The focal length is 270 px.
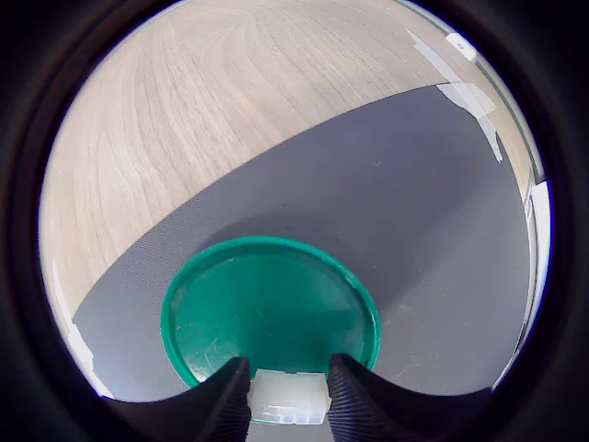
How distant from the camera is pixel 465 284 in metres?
0.099

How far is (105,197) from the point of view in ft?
0.295

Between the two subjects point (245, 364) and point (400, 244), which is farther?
point (400, 244)

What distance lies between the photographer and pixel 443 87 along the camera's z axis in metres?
0.107

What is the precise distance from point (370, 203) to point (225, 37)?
0.129m

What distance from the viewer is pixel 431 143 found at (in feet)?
0.334

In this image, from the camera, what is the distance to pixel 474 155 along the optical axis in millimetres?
104

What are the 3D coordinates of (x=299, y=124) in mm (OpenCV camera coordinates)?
(1, -42, 98)

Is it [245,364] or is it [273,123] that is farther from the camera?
[273,123]

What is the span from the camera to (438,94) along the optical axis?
10.5cm

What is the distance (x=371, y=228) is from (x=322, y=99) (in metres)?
0.059

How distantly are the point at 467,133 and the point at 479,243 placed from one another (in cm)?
6.5

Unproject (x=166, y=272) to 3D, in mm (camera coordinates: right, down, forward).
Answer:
(-53, 18, 91)

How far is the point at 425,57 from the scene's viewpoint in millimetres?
109

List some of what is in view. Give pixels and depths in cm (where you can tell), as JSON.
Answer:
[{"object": "green lid", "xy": [266, 309], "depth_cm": 9.0}, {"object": "white terminal", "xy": [288, 398]}]

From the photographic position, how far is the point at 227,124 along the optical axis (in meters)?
0.096

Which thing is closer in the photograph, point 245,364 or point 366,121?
point 245,364

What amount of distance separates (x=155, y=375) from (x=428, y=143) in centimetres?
18.1
